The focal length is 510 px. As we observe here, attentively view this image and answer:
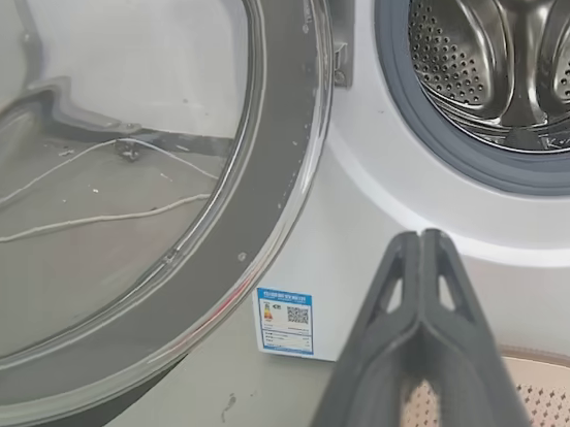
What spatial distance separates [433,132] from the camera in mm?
494

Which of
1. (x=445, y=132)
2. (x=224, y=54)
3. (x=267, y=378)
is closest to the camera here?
(x=224, y=54)

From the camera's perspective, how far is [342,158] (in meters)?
0.523

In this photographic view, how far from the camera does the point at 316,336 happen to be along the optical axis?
0.675 metres

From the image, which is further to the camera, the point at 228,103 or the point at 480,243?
the point at 480,243

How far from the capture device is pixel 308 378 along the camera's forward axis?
0.708 metres

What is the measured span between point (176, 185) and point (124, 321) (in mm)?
91

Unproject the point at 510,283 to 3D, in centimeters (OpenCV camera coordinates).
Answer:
(25.0, 8.0, 53.6)

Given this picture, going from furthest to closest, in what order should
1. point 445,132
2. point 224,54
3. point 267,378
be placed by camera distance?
point 267,378 > point 445,132 > point 224,54

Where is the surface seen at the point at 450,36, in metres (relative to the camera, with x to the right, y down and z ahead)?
(0.259, -0.287, 0.781)

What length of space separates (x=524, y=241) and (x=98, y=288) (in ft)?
1.331

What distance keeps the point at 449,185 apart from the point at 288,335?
0.996ft

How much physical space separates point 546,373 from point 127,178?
0.468 meters

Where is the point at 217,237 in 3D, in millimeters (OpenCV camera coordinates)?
(-45, 17, 381)

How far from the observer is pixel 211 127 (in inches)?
14.21

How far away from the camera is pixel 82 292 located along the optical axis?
340 mm

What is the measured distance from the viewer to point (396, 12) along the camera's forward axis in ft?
1.457

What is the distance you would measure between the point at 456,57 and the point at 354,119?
15.16 inches

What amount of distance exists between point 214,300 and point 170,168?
0.090m

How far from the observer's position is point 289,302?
2.141 feet

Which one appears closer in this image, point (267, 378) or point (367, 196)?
point (367, 196)

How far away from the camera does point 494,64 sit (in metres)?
0.780

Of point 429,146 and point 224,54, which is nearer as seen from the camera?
point 224,54
